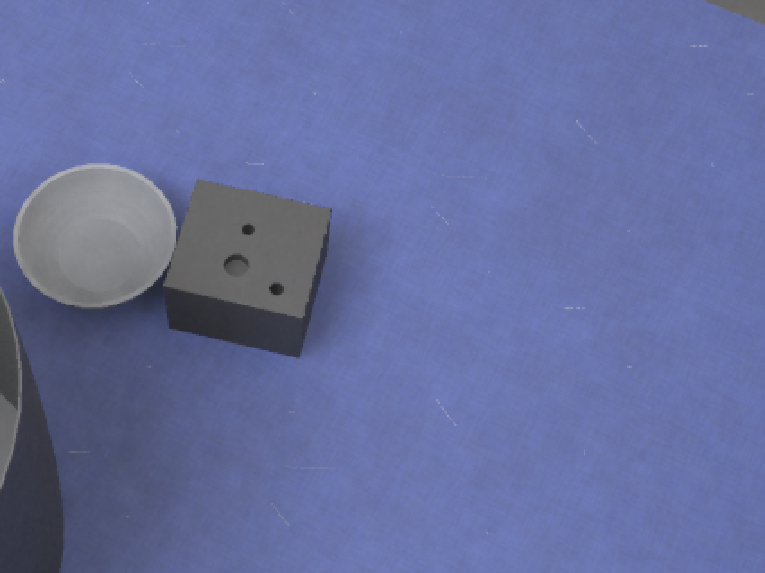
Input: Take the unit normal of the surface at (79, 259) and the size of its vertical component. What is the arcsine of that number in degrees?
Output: 90
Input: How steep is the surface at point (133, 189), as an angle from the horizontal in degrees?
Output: 62
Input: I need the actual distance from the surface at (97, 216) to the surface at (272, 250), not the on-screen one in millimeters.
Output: 133
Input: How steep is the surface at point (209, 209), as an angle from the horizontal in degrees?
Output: 0
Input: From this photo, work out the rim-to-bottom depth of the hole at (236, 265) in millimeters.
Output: 8
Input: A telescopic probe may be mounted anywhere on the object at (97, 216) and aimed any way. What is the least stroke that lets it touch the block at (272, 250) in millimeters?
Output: 5
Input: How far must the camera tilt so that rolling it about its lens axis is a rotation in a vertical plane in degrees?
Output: 63
